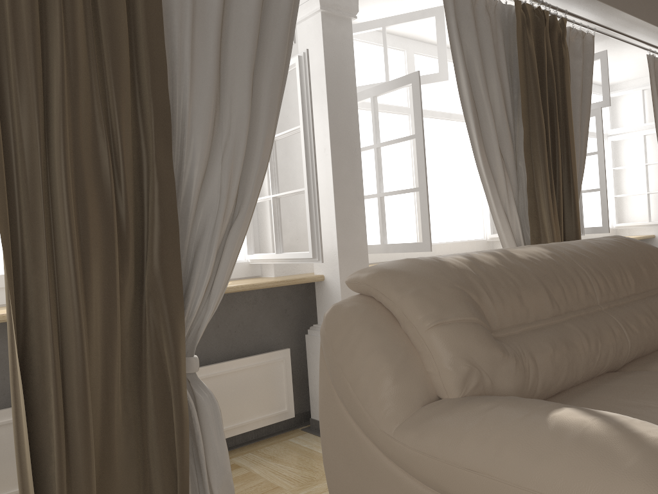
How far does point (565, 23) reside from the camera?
341 cm

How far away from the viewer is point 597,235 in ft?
17.9

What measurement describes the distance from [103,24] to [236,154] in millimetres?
578

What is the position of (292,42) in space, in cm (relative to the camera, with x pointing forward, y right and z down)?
(221, -14, -80)

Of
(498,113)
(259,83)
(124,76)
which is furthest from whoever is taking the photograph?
(498,113)

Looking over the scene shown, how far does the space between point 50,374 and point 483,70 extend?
2431 millimetres

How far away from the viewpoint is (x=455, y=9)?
289 cm

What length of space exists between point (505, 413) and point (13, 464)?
5.91ft

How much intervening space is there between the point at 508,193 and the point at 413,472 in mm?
2026

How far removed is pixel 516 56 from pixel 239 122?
6.25 feet

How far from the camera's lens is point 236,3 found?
2073mm

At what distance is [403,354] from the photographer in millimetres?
1545

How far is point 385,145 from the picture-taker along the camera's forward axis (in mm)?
3077

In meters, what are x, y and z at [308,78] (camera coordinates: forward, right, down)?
(2.43, -0.09, -0.72)

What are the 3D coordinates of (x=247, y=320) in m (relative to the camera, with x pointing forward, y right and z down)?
(2.86, -0.41, 0.37)

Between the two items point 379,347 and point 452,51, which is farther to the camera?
point 452,51

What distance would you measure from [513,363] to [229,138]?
1.19 metres

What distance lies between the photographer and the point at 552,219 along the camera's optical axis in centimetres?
306

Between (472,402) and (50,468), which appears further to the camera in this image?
(50,468)

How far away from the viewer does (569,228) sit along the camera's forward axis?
10.9ft

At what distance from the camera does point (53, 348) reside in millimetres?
1537

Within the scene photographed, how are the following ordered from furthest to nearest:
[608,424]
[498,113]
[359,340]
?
[498,113] → [359,340] → [608,424]

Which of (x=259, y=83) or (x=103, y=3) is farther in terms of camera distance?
(x=259, y=83)
